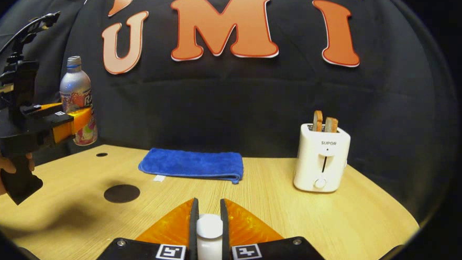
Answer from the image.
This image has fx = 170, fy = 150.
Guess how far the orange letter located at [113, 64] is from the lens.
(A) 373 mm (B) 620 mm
B
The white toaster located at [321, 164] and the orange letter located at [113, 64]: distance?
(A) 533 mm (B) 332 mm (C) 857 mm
C
